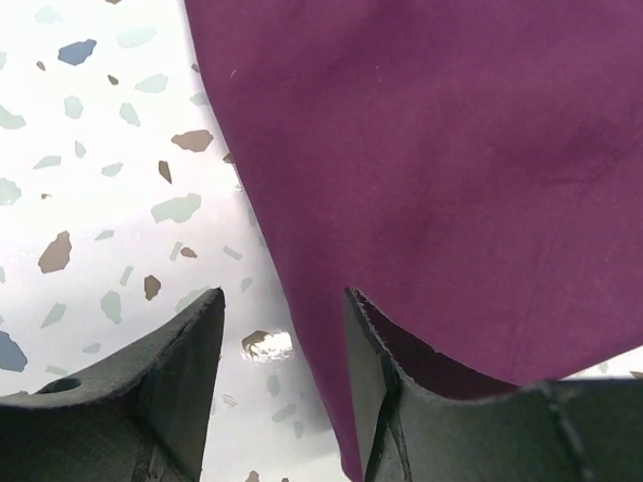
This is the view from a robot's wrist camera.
fingertips to the cloth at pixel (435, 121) along approach axis - 81 mm
the cloth side-to-side offset from the jaws - Right: 66 mm
